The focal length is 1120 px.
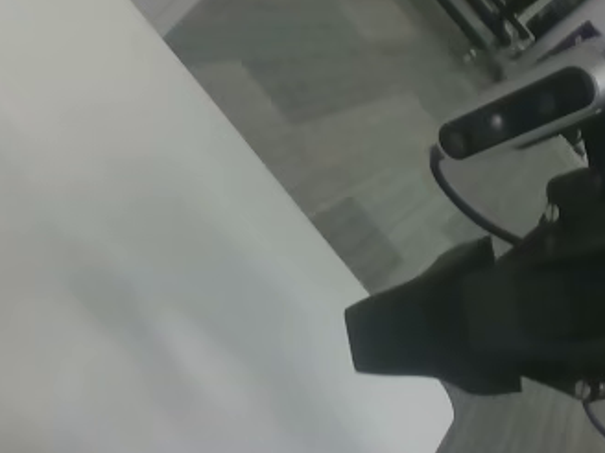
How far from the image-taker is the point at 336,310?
599mm

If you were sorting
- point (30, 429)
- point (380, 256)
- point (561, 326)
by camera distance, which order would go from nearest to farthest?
1. point (561, 326)
2. point (30, 429)
3. point (380, 256)

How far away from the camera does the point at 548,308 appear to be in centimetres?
30.2

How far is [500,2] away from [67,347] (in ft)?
13.432

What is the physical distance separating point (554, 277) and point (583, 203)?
0.027 metres

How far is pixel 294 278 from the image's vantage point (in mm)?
586

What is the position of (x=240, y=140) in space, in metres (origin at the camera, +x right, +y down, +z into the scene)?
(-0.035, -0.049, 0.643)

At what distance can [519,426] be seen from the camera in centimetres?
224.6

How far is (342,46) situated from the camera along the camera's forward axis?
120.13 inches

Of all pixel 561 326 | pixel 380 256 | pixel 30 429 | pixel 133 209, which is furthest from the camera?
pixel 380 256

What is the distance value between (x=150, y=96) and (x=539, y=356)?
1.120 feet

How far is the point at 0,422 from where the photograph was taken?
1.252ft

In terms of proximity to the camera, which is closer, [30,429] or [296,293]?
[30,429]

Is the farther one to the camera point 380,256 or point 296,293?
point 380,256

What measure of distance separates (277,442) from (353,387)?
0.083 metres

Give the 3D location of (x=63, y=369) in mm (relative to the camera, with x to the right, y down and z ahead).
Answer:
(-87, 52, 420)

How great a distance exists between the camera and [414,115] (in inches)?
124.69

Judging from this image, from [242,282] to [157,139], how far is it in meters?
0.087

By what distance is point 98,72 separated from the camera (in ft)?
1.869

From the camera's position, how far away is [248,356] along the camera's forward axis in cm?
51.1

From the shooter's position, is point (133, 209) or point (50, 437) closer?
point (50, 437)

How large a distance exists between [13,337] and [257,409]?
0.123 m

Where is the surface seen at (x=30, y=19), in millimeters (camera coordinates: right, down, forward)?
(-130, -100, 553)
